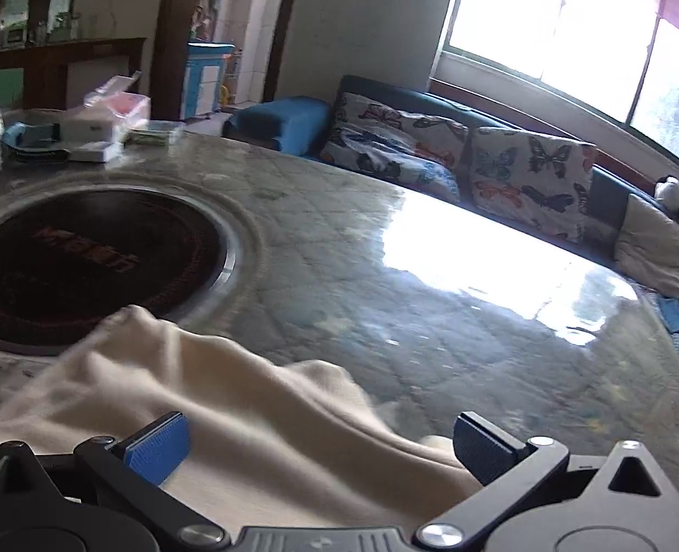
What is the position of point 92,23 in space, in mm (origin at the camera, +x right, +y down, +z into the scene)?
(-1600, -1755, 1986)

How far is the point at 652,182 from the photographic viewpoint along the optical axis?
6.612 feet

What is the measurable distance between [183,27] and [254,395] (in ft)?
8.690

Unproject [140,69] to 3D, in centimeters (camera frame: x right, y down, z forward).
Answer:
(-121.9, -133.6, 212.8)

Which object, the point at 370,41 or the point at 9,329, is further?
the point at 370,41

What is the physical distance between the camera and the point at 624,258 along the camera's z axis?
64.48 inches

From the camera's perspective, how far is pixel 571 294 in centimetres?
39.8

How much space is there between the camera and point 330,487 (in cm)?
14.9

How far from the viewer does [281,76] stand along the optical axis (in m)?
2.001

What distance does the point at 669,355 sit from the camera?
34.9 cm

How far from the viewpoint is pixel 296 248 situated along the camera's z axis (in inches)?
13.11

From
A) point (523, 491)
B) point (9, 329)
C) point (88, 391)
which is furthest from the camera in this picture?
point (9, 329)

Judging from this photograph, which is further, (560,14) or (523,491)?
(560,14)

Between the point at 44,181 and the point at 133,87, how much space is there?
2.336 meters

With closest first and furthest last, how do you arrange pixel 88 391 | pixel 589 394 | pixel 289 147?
pixel 88 391
pixel 589 394
pixel 289 147

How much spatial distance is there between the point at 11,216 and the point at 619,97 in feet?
10.273

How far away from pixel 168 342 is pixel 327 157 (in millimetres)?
1553

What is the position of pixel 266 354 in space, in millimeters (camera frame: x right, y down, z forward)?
(-41, 43, 222)

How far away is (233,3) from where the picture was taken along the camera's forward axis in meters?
3.499

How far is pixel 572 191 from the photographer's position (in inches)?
65.49

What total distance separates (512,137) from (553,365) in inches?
66.70

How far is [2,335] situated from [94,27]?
2.876 meters

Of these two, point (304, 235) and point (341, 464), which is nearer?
point (341, 464)
